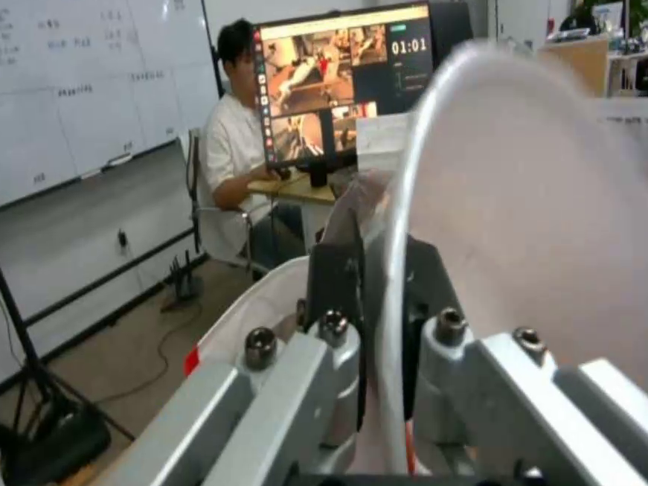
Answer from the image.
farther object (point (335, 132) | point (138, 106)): Point (138, 106).
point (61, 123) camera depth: 2.19 m.
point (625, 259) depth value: 0.21 m.
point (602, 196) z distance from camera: 0.21 m.
